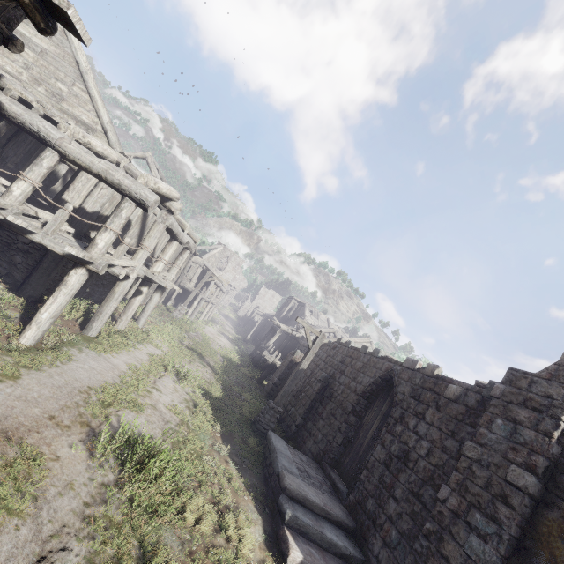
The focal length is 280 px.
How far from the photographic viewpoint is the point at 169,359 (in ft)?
38.6

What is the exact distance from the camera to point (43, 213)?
26.7 ft

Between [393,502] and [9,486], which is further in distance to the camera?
[393,502]

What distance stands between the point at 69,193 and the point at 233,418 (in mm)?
9844

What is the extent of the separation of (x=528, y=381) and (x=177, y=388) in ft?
31.6

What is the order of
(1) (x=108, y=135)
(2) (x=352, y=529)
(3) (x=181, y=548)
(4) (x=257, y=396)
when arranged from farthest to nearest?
1. (4) (x=257, y=396)
2. (1) (x=108, y=135)
3. (2) (x=352, y=529)
4. (3) (x=181, y=548)

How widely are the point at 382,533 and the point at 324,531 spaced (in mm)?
1449

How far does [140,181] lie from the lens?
8.05m

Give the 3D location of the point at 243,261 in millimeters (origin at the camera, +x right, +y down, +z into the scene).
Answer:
(-7103, -3837, 52250)

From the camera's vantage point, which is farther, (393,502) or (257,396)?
(257,396)

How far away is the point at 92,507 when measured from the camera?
4035mm

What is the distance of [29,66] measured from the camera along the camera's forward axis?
9.91 metres

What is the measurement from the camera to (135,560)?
392 centimetres

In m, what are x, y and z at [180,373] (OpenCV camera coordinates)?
(-4.04, 3.62, 11.19)

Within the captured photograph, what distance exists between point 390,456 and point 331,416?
3.78 meters

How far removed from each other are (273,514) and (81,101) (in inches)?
564

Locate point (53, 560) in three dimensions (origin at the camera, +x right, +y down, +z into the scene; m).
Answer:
(-2.66, 3.24, 3.28)

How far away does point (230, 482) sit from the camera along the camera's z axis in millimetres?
7113

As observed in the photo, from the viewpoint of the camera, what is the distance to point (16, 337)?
22.1 feet

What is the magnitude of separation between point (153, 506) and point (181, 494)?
1.65ft

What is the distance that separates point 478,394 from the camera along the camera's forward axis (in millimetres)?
6973

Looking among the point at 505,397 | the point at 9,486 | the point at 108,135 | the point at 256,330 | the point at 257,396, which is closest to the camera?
the point at 9,486

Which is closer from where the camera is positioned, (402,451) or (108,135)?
(402,451)
